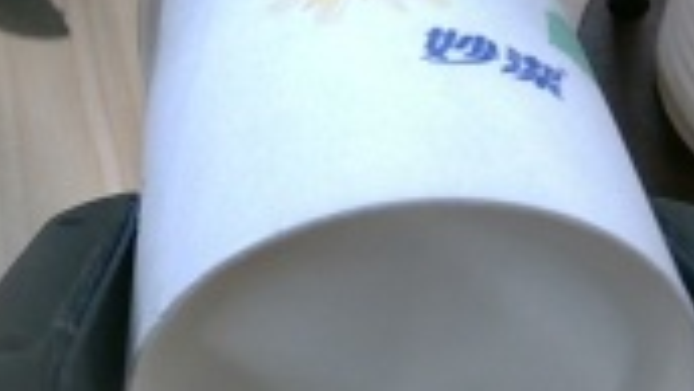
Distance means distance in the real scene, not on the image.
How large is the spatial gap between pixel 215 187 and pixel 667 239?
0.043 meters

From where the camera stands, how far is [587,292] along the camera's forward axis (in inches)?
2.55

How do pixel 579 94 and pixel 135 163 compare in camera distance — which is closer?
pixel 579 94

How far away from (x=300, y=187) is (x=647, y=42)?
140mm

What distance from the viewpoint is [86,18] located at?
225 mm

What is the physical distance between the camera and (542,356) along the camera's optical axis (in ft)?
0.224

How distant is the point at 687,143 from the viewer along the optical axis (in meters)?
0.169

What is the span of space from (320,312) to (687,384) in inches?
1.23

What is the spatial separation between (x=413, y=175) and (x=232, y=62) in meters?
0.024

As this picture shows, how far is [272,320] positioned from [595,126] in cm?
3.2

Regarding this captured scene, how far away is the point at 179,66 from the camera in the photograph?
0.083 metres

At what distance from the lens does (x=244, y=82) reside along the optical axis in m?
0.073

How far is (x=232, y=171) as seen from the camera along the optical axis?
0.065 meters

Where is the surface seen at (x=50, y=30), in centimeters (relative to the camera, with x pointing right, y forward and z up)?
(-3.8, 10.9, 2.1)

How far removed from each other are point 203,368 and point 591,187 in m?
0.032

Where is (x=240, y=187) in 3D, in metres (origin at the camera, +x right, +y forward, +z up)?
(-0.008, 0.064, 0.001)

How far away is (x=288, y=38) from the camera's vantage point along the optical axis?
75 mm

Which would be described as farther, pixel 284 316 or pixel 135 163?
pixel 135 163

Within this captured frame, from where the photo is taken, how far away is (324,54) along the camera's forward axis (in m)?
0.072

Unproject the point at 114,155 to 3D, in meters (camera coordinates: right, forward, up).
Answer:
(-0.054, 0.202, 0.009)

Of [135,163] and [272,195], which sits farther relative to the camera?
[135,163]
